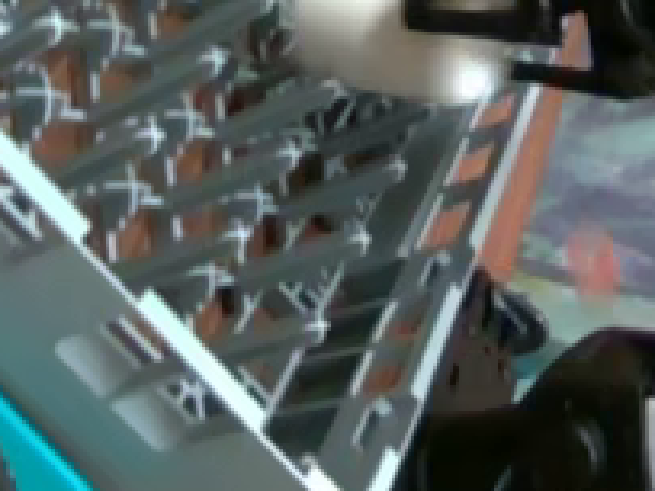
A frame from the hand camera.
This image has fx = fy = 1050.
Would the surface at (409, 158) be more than 30 centimetres from the camera in this shot?
=> yep
Which is closest to the camera between the surface at (483, 126) and the surface at (585, 171)?
=> the surface at (483, 126)
Would you say the surface at (541, 364) is behind the surface at (284, 463), depth-wise, from the camera's view?
=> yep
